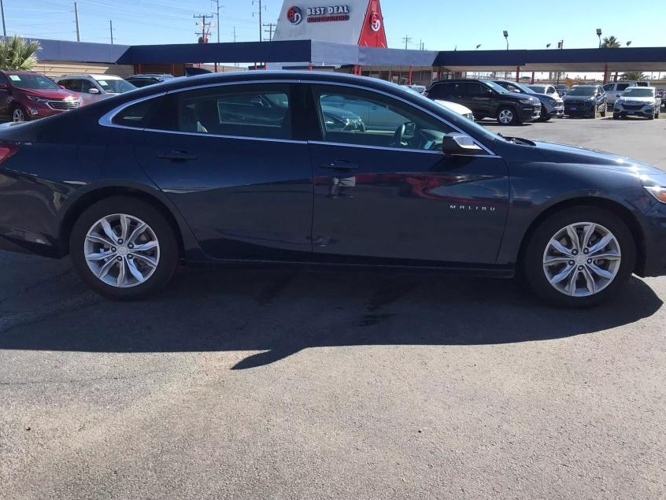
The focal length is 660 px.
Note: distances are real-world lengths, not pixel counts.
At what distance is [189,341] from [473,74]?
75.2m

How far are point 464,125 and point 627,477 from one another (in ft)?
8.49

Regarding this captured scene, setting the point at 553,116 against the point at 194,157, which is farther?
the point at 553,116

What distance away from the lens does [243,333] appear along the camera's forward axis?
4264mm

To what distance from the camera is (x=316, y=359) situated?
390 cm

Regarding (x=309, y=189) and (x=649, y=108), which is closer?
(x=309, y=189)

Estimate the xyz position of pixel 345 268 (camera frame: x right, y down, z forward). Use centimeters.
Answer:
(9, 13, 467)

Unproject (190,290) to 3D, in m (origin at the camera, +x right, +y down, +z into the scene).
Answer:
(-1.10, 0.32, 5.05)

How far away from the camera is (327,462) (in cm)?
287

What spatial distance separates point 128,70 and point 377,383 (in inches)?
1785

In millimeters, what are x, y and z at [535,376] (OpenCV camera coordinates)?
(1143, 715, 3769)

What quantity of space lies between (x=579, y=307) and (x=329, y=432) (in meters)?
2.51

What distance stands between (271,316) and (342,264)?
2.03 ft

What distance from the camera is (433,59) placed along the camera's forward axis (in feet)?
161

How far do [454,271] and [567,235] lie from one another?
2.73 ft

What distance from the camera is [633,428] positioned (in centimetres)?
325

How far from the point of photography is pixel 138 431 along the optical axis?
3.06 meters

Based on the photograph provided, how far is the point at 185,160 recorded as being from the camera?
15.0 feet

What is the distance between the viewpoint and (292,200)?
4526 millimetres

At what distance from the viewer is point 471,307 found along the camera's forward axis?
4.85 m

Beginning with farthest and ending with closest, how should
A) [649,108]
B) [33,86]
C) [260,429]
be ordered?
[649,108] > [33,86] > [260,429]

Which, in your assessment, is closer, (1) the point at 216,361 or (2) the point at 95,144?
(1) the point at 216,361

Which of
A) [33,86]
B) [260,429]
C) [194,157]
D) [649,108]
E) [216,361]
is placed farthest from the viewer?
[649,108]
